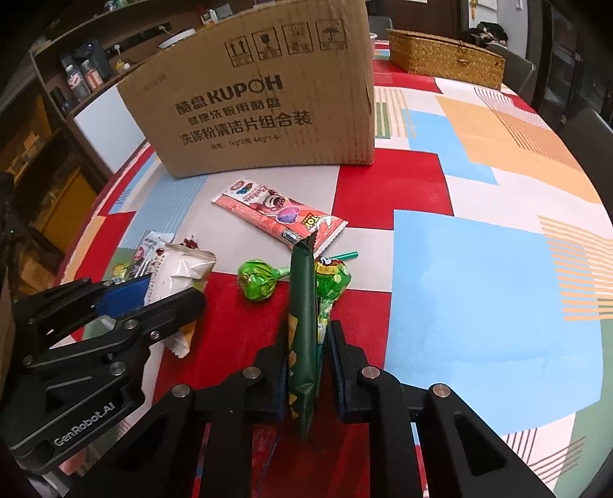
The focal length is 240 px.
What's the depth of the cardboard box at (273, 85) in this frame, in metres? 0.134 metres
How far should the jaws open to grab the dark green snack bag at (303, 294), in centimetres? 1.1 centimetres
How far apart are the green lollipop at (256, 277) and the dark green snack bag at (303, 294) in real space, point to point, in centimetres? 5.8 centimetres
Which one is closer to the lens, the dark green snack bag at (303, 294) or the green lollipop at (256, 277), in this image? the dark green snack bag
